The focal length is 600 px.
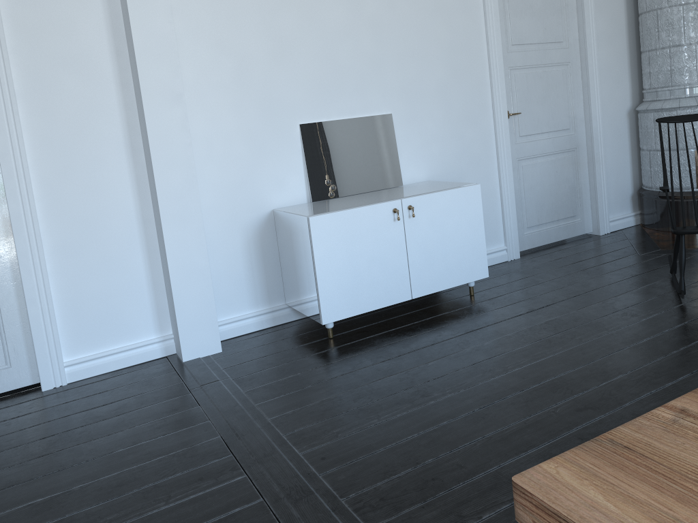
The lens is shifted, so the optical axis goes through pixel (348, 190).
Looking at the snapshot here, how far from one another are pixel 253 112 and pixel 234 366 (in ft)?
4.90

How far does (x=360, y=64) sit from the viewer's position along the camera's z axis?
4006 millimetres

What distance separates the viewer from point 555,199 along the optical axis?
4.98 metres

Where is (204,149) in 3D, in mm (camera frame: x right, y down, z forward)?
(-855, -239, 3542)

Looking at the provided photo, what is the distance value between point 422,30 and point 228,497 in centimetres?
322

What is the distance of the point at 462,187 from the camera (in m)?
3.75

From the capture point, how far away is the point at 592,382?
8.42 ft

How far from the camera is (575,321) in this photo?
3.27 m

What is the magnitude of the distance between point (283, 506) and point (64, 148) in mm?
2187

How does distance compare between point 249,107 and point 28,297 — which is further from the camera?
point 249,107

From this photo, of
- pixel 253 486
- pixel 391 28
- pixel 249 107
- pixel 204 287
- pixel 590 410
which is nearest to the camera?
pixel 253 486

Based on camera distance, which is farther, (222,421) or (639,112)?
(639,112)

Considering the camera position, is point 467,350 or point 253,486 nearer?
point 253,486

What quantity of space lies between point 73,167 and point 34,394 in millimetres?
1210

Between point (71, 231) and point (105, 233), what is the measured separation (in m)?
0.17

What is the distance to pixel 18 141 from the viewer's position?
10.1ft

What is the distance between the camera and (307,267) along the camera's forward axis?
3408mm

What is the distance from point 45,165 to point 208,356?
136 cm

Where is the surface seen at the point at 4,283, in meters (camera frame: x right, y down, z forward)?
(-1.80, 0.49, 3.14)

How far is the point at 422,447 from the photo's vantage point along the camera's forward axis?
2220 mm

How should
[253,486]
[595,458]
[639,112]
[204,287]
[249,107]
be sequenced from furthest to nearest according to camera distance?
[639,112], [249,107], [204,287], [253,486], [595,458]

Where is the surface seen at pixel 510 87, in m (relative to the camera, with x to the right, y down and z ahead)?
(1.26, -0.80, 4.70)

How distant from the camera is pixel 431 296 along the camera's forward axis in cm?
401
